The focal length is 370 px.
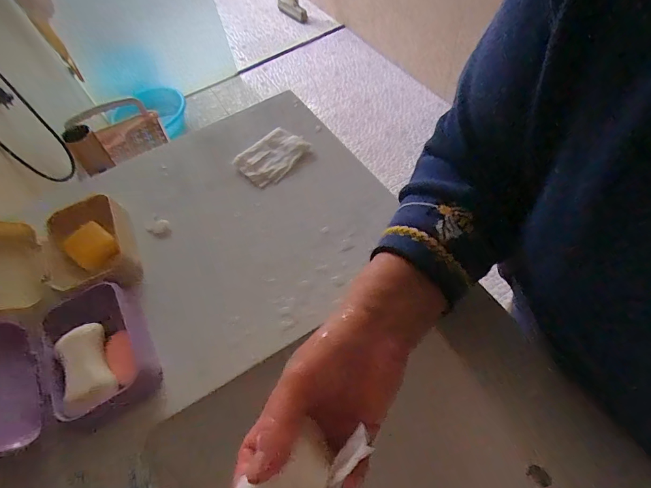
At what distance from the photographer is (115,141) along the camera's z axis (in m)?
0.939

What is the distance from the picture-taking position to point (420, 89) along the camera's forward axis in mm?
1874

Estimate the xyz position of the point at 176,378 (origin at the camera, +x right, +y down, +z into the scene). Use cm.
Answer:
(-14.6, 13.2, 36.2)

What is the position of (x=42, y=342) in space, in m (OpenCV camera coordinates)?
(-0.286, 0.100, 0.374)

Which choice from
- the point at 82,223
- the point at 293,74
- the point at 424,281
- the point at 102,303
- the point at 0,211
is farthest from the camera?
the point at 293,74

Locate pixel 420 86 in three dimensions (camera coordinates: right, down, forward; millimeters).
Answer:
(483, -804, 1880)

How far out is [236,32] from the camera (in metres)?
2.182

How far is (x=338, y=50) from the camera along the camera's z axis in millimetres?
2148

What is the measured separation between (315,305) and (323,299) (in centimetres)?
1.1

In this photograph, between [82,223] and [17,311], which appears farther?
[82,223]

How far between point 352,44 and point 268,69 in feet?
1.731

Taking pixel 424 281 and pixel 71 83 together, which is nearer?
pixel 424 281

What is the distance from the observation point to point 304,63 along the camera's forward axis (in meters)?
2.130

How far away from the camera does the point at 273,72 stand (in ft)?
6.933

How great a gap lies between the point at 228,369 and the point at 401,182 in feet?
4.309

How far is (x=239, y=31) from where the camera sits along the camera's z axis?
7.227 ft

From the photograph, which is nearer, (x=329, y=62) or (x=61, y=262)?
(x=61, y=262)

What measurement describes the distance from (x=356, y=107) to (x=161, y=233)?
5.214 feet

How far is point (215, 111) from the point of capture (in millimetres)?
1966

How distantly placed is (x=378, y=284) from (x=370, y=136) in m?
1.614

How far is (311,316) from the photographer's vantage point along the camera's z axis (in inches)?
15.21

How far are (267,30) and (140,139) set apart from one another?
172.6 centimetres

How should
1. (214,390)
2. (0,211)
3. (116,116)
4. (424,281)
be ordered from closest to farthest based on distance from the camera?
1. (424,281)
2. (214,390)
3. (0,211)
4. (116,116)
